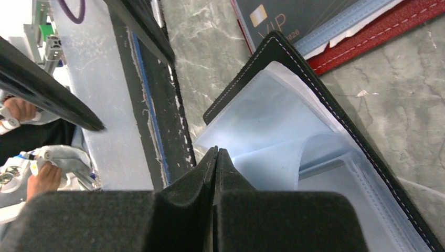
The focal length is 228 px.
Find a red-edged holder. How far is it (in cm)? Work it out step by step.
Pixel: (378, 39)
Edge pixels: (371, 22), (382, 42)
Apparent size = sqrt((382 - 371)^2 + (42 - 22)^2) = 23 px
True size ≈ 1.0 cm
Depth = focal length * true size / apparent size = 228 * 1.0 / 23 = 9.9 cm
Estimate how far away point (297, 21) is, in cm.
11.6
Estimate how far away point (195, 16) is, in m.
0.187
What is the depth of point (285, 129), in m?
0.136
